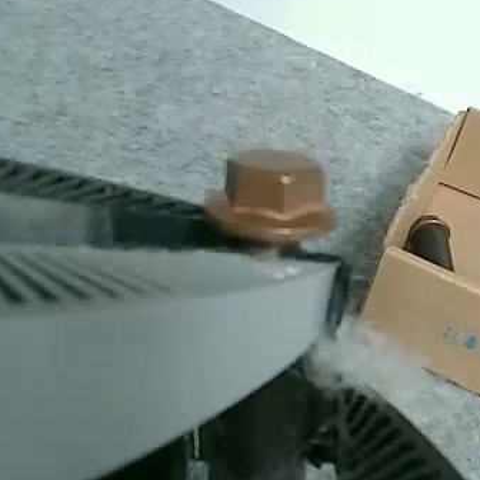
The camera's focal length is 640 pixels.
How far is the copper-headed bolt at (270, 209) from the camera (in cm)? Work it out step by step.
Physical span ≈ 1.6 cm
Opposite edges: (270, 150), (270, 245)
Apparent span = 245 - 150 = 95 px
Depth = focal length * physical span / apparent span = 640 * 1.6 / 95 = 10.8 cm
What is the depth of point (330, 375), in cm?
10.8
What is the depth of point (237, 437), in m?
0.104
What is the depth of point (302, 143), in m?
0.397
